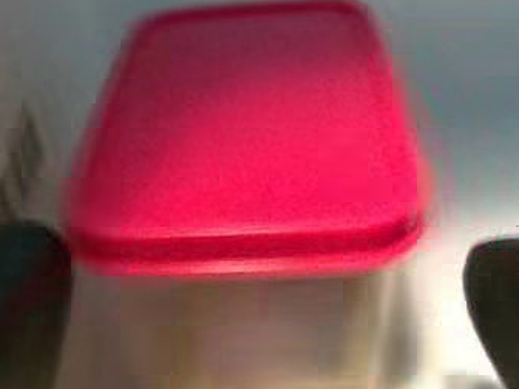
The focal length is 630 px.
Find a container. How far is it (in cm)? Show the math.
Position in the image: (244, 206)
Edges: (67, 218), (422, 218)
Span in the image = 422 − 67 = 355 px
Actual span ≈ 5.1 cm
Distance = focal length × actual span / span in the image = 630 × 5.1 / 355 = 9.1 cm
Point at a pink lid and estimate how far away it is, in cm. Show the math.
Position in the image: (247, 148)
Edges: (86, 139), (413, 135)
Span in the image = √((413 − 86)² + (139 − 135)²) = 327 px
Actual span ≈ 5.4 cm
Distance = focal length × actual span / span in the image = 630 × 5.4 / 327 = 10.4 cm
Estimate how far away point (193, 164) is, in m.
0.097
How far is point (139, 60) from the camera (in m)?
0.124
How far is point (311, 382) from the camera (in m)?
0.112
